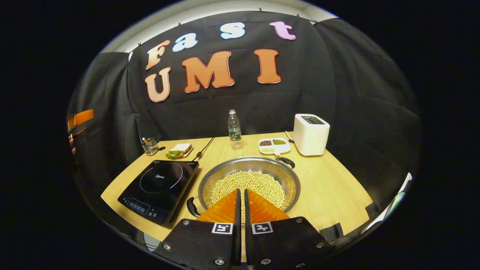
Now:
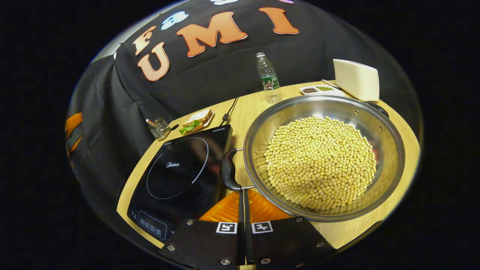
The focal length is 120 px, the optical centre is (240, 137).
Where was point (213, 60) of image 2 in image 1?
[202, 101]
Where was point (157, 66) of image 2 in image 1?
[160, 89]
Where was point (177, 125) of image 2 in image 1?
[164, 147]
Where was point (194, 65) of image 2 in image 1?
[188, 101]
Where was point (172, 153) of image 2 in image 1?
[157, 169]
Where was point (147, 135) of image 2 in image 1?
[136, 146]
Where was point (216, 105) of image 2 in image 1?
[197, 140]
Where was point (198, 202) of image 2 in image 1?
[170, 197]
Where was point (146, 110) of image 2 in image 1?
[141, 124]
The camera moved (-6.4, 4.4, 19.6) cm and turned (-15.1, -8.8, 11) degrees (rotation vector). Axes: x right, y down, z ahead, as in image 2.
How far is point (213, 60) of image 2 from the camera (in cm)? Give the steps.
In image 1: (202, 101)
Lens distortion: too large to triangulate
Estimated depth ~ 52.1 cm
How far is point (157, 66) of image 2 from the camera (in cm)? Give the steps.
In image 1: (160, 89)
Lens distortion: too large to triangulate
Estimated depth ~ 48.1 cm
